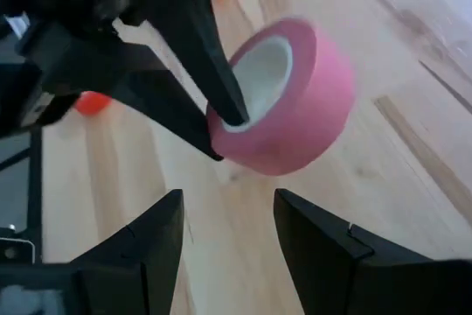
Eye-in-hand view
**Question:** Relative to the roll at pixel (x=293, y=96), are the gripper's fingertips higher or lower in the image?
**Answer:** lower

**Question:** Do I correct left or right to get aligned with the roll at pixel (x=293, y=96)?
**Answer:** right

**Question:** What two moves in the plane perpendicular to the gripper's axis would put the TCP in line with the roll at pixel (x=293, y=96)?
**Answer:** 1.9 centimeters right, then 4.0 centimeters up

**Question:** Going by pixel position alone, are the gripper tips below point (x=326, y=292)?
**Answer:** no

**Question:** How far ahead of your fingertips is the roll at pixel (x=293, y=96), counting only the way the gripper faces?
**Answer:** 0.5 centimeters

